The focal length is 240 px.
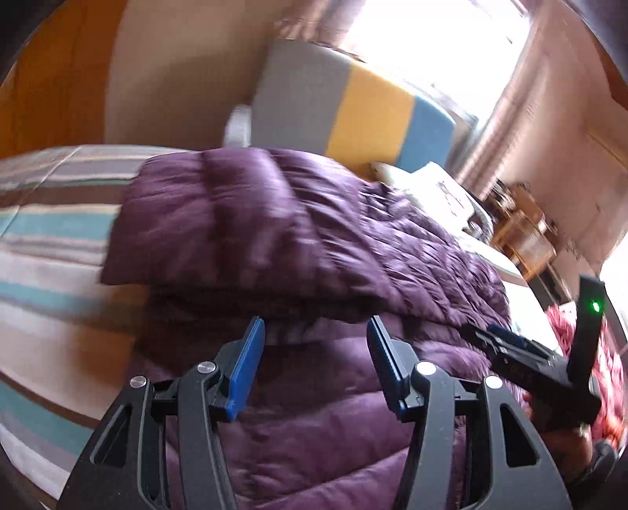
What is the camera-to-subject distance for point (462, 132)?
1280 millimetres

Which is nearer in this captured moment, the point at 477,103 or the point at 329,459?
the point at 329,459

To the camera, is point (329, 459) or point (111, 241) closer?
point (329, 459)

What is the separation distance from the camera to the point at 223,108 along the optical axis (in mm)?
988

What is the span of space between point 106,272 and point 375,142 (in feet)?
3.83

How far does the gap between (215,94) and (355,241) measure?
123.1 cm

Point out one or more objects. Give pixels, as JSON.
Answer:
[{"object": "bright window", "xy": [432, 47]}]

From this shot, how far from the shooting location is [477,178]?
4.509 feet

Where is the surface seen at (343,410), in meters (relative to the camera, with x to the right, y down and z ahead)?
(0.019, 0.092, 0.129)

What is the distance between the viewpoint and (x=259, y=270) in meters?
0.14

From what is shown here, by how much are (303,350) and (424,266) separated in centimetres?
19.9

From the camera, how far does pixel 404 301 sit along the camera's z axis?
0.736 feet

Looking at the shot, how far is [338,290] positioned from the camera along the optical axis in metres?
0.15

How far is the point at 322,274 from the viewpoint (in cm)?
15.2

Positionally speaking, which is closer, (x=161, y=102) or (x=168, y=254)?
(x=168, y=254)

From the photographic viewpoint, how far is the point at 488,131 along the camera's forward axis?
1.12m

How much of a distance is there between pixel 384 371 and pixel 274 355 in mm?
84

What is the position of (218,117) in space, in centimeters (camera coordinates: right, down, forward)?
(-48.0, -73.9, 101.1)
